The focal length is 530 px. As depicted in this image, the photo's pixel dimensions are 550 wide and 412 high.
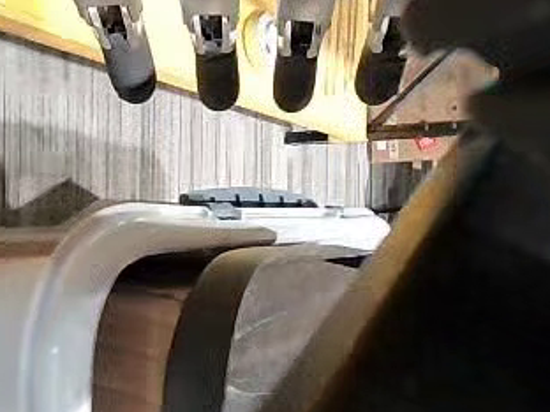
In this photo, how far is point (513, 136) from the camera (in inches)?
2.44

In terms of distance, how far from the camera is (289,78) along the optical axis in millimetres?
179

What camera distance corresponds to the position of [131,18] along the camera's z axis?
14.5 centimetres

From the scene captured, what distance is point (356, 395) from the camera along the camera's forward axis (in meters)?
0.091

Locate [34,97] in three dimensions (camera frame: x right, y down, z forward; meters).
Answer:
(-0.321, -0.145, 0.694)

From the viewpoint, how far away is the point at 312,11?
143 millimetres

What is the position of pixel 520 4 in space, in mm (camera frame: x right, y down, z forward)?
(24, -20, 53)

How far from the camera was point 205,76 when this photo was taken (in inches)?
7.24

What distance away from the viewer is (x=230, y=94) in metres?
0.195

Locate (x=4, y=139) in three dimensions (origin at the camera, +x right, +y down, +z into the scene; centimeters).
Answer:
(-34.4, -8.5, 66.1)

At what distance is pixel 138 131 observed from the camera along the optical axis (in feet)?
2.749

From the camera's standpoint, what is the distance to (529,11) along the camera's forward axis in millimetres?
53
